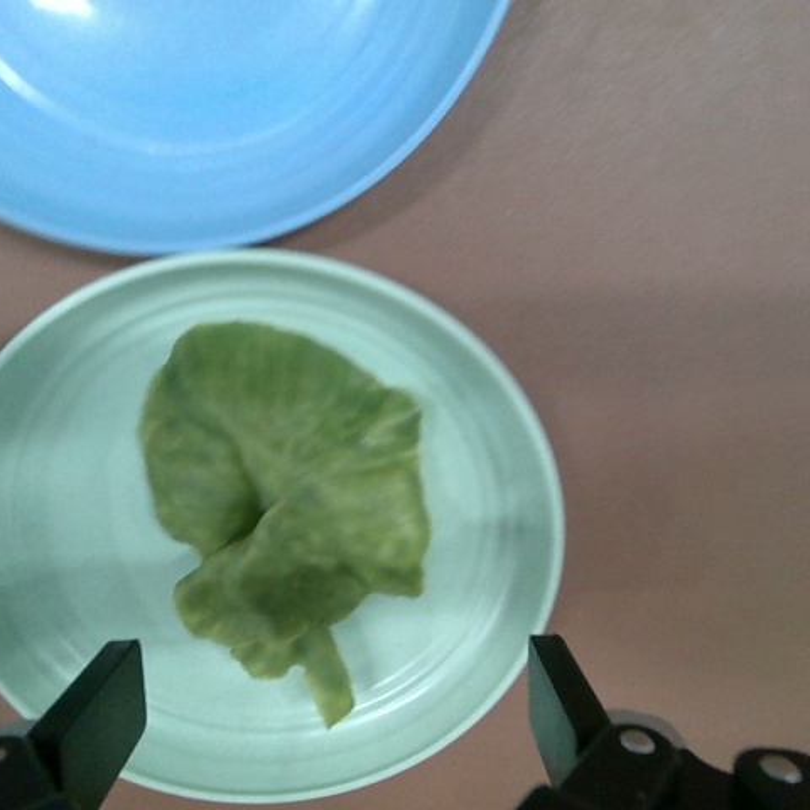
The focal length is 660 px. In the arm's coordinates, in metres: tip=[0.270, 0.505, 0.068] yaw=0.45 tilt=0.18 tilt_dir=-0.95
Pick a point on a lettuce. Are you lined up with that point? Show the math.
Lettuce: pixel (286, 508)
Spot straight below the gripper: (341, 560)
Error right in the picture ~ -0.015 m
Error up in the picture ~ 0.019 m
Picture right, in the arm's axes = (cos(yaw), sin(yaw)) = (cos(0.45), sin(0.45)) = (0.900, 0.435)
Picture up, in the arm's axes = (-sin(yaw), cos(yaw)) = (-0.435, 0.900)
Move = error right * picture right + error up * picture up = -0.015 * (0.900, 0.435) + 0.019 * (-0.435, 0.900) = (-0.022, 0.011) m
Goal = tip + move = (0.270, 0.505) + (-0.022, 0.011) = (0.248, 0.516) m
Distance to move = sqrt((-0.022)**2 + 0.011**2) = 0.025 m
Lined up (within 0.02 m)? 0.025 >= 0.02, so no
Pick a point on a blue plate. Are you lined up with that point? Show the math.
Blue plate: pixel (161, 102)
Spot straight below the gripper: (341, 560)
Error right in the picture ~ -0.050 m
Error up in the picture ~ 0.136 m
Picture right, in the arm's axes = (cos(yaw), sin(yaw)) = (cos(0.45), sin(0.45)) = (0.900, 0.435)
Picture up, in the arm's axes = (-sin(yaw), cos(yaw)) = (-0.435, 0.900)
Move = error right * picture right + error up * picture up = -0.050 * (0.900, 0.435) + 0.136 * (-0.435, 0.900) = (-0.104, 0.101) m
Goal = tip + move = (0.270, 0.505) + (-0.104, 0.101) = (0.166, 0.606) m
Distance to move = sqrt((-0.104)**2 + 0.101**2) = 0.145 m
Lined up (within 0.02 m)? 0.145 >= 0.02, so no
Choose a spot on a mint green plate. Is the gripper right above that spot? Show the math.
Mint green plate: pixel (513, 490)
Spot straight below the gripper: (341, 560)
Error right in the picture ~ 0.057 m
Error up in the picture ~ 0.015 m
Picture right, in the arm's axes = (cos(yaw), sin(yaw)) = (cos(0.45), sin(0.45)) = (0.900, 0.435)
Picture up, in the arm's axes = (-sin(yaw), cos(yaw)) = (-0.435, 0.900)
Move = error right * picture right + error up * picture up = 0.057 * (0.900, 0.435) + 0.015 * (-0.435, 0.900) = (0.045, 0.038) m
Goal = tip + move = (0.270, 0.505) + (0.045, 0.038) = (0.315, 0.543) m
Distance to move = sqrt(0.045**2 + 0.038**2) = 0.059 m
Lined up (within 0.02 m)? 0.059 >= 0.02, so no
